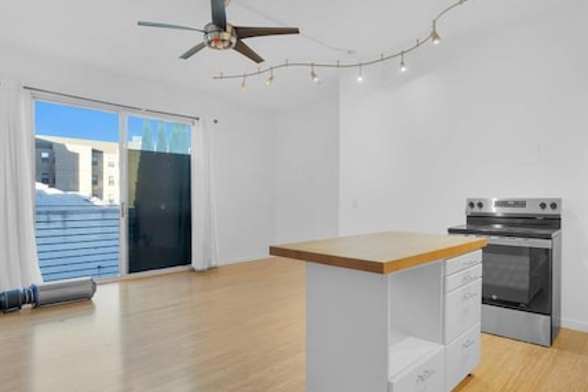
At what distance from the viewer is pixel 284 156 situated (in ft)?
23.8

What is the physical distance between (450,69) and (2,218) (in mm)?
5115

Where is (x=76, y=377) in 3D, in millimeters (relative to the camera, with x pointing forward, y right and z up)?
(2147, -1404, -1170)

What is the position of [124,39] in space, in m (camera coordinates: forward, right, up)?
(3.78, -1.84, 1.69)

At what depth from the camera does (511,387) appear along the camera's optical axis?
2325mm

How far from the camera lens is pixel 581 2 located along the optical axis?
3.48 meters

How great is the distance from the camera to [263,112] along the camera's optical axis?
712cm

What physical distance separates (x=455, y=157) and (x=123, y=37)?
12.3ft

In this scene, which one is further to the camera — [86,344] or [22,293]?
[22,293]

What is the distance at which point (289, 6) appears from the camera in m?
3.31

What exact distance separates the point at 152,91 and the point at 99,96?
2.61ft

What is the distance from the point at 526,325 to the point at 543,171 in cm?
142

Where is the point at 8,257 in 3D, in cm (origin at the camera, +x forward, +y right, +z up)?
(364, -315, -68)

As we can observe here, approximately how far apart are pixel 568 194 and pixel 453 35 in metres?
1.88

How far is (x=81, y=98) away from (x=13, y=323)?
2851mm

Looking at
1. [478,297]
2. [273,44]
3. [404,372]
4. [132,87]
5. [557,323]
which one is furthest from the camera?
[132,87]

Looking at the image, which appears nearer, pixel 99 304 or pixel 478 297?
pixel 478 297

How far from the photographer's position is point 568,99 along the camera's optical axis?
11.6ft

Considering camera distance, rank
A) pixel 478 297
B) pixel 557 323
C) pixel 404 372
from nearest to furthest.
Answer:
pixel 404 372, pixel 478 297, pixel 557 323

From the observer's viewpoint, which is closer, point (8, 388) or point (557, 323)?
point (8, 388)

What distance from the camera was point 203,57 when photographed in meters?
4.39

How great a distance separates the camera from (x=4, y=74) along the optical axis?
3.83m

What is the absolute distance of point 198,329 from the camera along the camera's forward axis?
3080 mm
